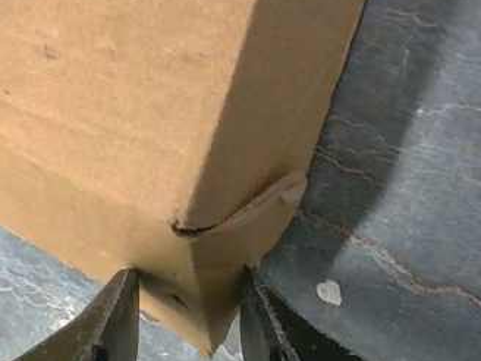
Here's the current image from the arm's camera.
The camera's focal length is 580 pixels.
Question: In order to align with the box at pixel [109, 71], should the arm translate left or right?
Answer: left

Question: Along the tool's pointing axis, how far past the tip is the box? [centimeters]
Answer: 2.2

